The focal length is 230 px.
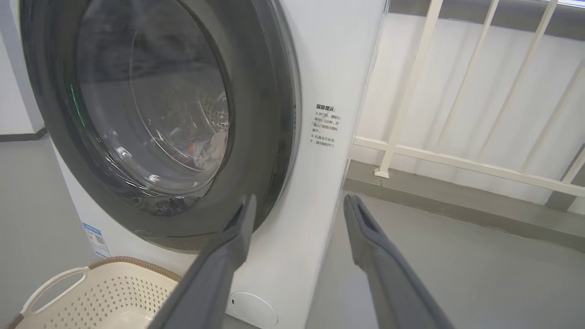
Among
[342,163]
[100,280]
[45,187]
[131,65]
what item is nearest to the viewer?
[342,163]

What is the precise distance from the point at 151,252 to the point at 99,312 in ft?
0.49

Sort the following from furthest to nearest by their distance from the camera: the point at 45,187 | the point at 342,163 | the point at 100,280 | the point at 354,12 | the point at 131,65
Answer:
the point at 45,187 > the point at 100,280 > the point at 131,65 > the point at 342,163 > the point at 354,12

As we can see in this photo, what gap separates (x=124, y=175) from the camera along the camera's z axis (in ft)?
1.24

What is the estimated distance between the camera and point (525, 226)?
0.74 meters

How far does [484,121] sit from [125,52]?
98.8 cm

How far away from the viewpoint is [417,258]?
0.65m

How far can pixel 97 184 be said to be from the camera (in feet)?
1.23

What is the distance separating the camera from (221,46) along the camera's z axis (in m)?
0.23

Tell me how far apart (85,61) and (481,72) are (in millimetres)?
998

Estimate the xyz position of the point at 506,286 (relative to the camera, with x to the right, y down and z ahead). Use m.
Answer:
(0.599, 0.347, 0.592)

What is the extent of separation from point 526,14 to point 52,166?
1736 millimetres

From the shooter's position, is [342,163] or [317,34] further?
[342,163]

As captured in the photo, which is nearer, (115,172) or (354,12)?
(354,12)

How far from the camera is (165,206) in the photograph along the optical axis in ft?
1.13

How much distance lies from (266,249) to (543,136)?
97.3 centimetres

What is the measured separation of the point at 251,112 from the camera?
240 millimetres

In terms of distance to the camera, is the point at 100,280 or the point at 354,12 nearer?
the point at 354,12

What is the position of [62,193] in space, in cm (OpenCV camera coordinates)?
(-79.6, 10.7, 74.5)

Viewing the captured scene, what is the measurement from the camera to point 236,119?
25.3cm

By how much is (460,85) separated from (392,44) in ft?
0.86

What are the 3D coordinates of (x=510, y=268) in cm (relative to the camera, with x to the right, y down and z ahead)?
(66.2, 32.3, 64.5)

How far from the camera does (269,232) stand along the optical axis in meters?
0.33
